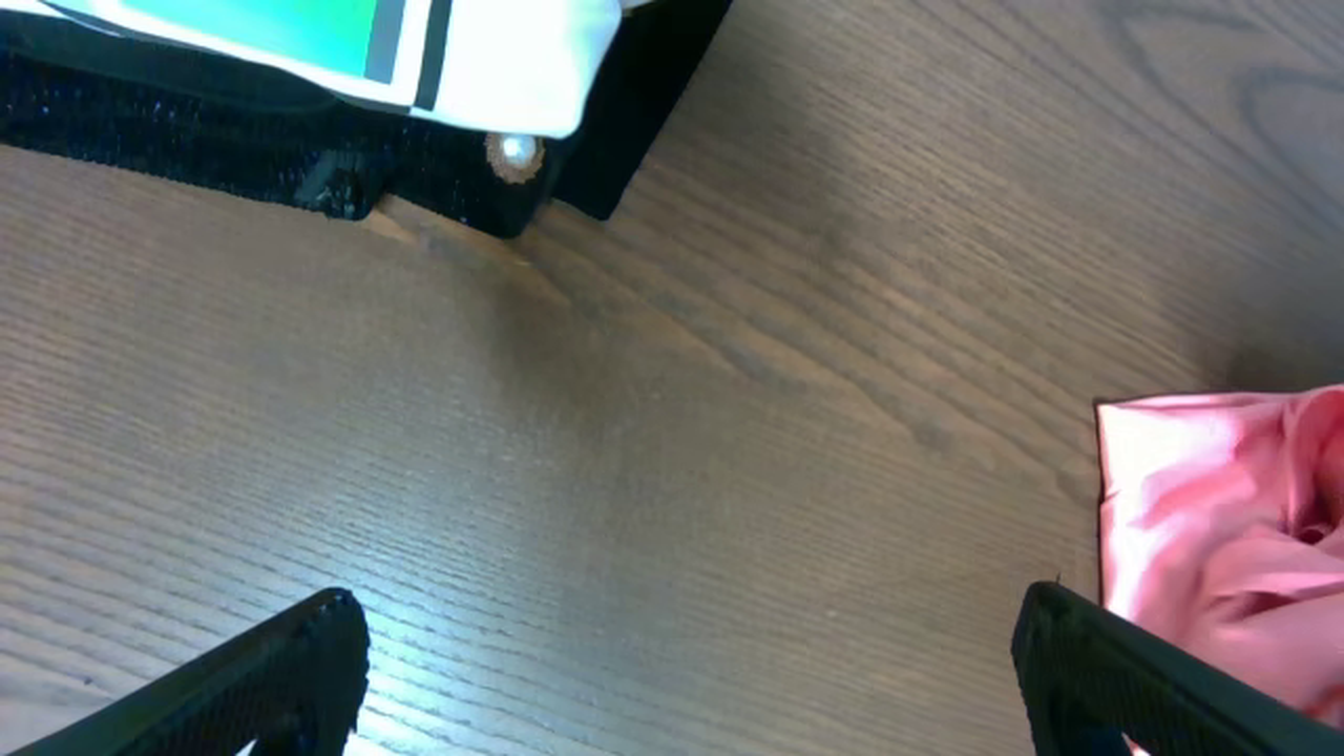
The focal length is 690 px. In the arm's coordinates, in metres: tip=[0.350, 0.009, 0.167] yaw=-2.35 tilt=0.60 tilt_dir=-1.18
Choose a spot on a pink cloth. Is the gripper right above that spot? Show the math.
Pink cloth: pixel (1221, 463)
Going straight down, the gripper lands at: (555, 503)
Offset right in the picture ≈ 0.323 m
Offset up in the picture ≈ 0.017 m
Picture right, in the arm's axes = (cos(yaw), sin(yaw)) = (cos(-2.35), sin(-2.35)) = (-0.703, -0.711)
Picture up, in the arm's axes = (-sin(yaw), cos(yaw)) = (0.711, -0.703)
Move = offset right * picture right + offset up * picture up = 0.323 * (-0.703, -0.711) + 0.017 * (0.711, -0.703) = (-0.215, -0.242) m
Goal = tip + move = (0.350, 0.009) + (-0.215, -0.242) = (0.135, -0.233) m
Distance to move = sqrt((-0.215)^2 + (-0.242)^2) = 0.324 m
Lined up (within 0.02 m)? 0.324 >= 0.02, so no
